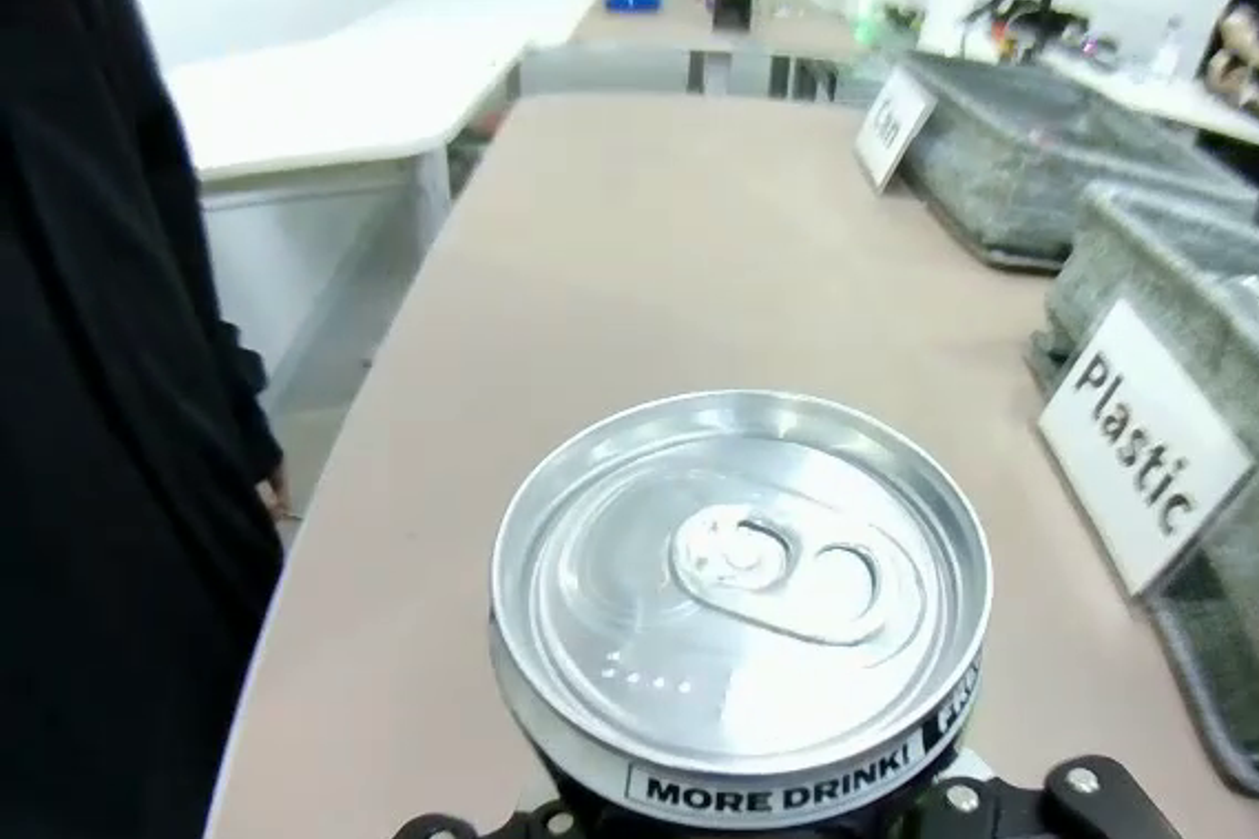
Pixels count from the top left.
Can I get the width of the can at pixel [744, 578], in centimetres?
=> 6.1 cm
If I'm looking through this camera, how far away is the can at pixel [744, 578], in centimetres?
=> 9.7 cm
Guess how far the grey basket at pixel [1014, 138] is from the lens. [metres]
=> 0.428 m
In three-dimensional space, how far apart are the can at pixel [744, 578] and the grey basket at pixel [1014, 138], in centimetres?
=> 44.2 cm
